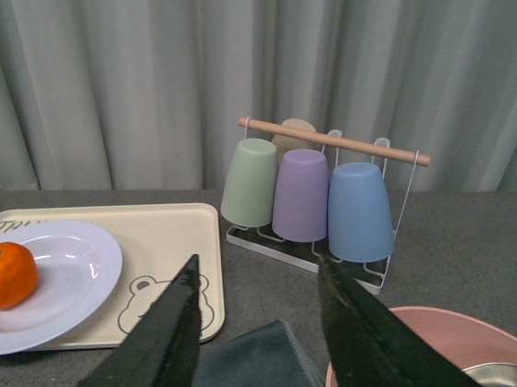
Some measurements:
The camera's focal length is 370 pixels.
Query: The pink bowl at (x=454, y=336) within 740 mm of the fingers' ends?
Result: yes
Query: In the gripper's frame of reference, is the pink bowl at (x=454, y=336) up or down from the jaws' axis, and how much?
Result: down by 213 mm
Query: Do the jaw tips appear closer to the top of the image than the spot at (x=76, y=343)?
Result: yes
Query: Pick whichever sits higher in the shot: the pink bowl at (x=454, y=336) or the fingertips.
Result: the fingertips
